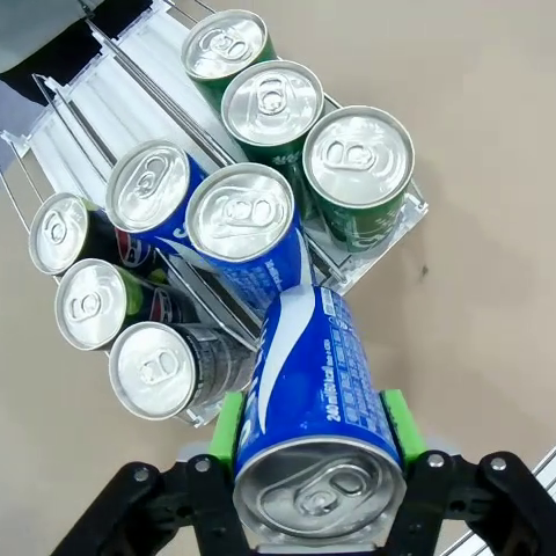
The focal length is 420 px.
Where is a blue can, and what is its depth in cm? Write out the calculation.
Location: (243, 228)
Opposite edges: (210, 264), (294, 205)
Apparent size = sqrt((294 - 210)^2 + (264 - 205)^2) = 103 px
Physical size ≈ 4.5 cm
Depth = focal length * physical size / apparent size = 420 * 4.5 / 103 = 18.3 cm
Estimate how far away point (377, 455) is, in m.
0.100
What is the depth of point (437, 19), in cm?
34.2
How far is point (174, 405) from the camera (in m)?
0.202
